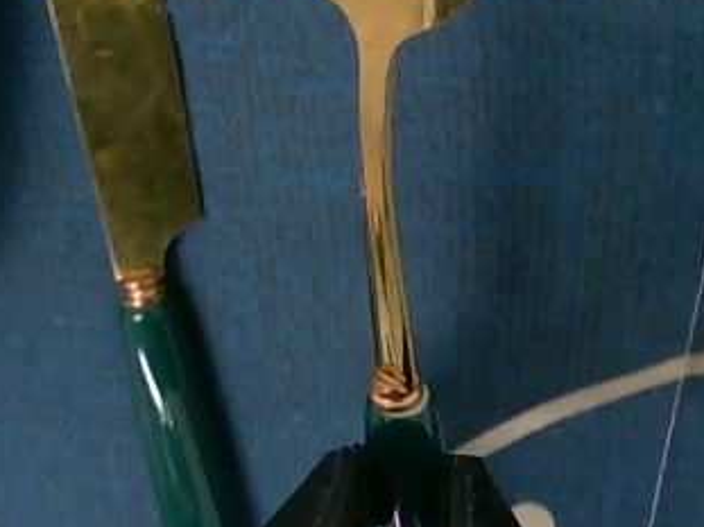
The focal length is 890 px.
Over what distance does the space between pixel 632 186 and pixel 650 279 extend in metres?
0.016

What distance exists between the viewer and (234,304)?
0.527ft

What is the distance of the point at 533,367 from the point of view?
0.500ft

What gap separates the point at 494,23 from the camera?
5.09 inches

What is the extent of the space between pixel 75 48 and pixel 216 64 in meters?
0.021

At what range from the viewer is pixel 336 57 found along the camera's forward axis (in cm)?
13.7

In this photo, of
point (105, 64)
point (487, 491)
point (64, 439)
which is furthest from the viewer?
point (64, 439)

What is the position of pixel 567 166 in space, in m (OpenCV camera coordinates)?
(0.033, -0.015, 0.136)

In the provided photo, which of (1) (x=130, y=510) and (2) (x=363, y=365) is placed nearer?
(2) (x=363, y=365)

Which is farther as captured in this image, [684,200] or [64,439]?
[64,439]

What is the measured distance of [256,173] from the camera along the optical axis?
148 millimetres

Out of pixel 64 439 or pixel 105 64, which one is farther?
pixel 64 439

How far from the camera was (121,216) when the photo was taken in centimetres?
15.3

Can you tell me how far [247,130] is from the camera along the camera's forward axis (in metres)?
0.145

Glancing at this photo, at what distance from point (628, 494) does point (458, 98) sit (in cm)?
8.1

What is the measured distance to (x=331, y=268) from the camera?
0.153 metres

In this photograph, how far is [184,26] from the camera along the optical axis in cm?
14.0

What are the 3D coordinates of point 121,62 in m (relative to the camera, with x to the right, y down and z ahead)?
(-0.035, -0.030, 0.143)

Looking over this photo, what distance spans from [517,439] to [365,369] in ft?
0.101

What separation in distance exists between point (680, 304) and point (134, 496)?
0.117 metres

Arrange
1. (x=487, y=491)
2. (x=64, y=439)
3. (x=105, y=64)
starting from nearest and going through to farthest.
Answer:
(x=487, y=491), (x=105, y=64), (x=64, y=439)

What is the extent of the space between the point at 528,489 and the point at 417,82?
0.261ft

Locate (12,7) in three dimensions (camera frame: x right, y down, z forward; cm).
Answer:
(-5.1, -3.8, 14.5)
